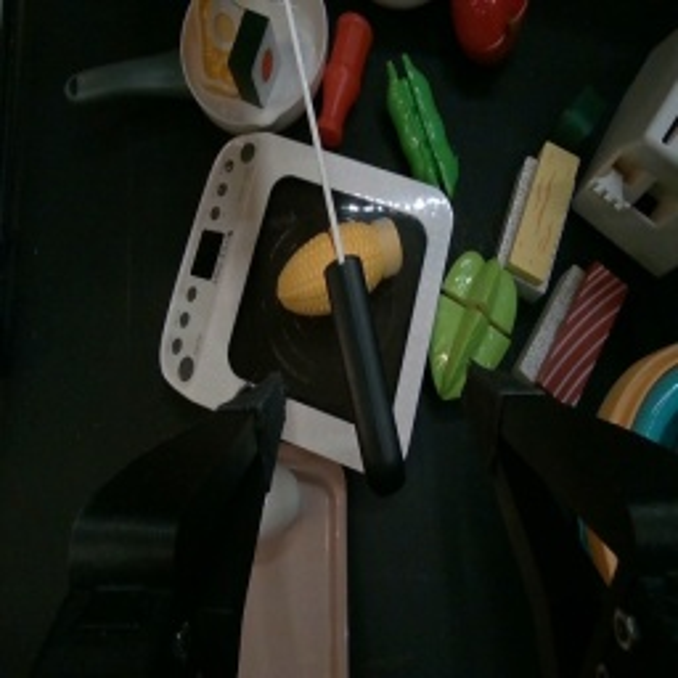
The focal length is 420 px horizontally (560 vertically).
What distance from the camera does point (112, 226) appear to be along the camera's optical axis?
12.61 inches

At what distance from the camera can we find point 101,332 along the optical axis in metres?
0.304

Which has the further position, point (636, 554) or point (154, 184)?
point (154, 184)

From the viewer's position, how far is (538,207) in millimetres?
283

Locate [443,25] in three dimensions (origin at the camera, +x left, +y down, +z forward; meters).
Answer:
(-0.086, -0.198, 0.349)

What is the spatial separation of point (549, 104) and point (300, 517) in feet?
1.008

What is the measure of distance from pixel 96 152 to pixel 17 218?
7.1 centimetres

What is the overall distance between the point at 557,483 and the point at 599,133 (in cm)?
31.1

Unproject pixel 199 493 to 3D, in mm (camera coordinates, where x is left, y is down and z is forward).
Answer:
(27, 23, 80)

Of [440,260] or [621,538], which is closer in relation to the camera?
[621,538]

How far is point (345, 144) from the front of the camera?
0.329 metres

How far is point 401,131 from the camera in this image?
31.0 centimetres

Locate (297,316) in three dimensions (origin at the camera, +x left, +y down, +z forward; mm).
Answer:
(28, -10, 271)

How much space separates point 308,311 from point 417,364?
0.244ft

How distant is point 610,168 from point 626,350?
0.319 ft

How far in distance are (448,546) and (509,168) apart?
0.712ft

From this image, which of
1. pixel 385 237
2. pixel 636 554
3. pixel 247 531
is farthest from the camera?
pixel 385 237

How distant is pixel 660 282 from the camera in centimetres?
30.0

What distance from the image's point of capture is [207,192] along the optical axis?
0.965 ft

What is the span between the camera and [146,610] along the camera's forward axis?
0.228 ft

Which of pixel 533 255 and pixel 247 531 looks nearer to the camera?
pixel 247 531

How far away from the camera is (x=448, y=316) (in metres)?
0.275

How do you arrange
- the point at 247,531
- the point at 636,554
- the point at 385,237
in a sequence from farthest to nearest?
the point at 385,237, the point at 247,531, the point at 636,554
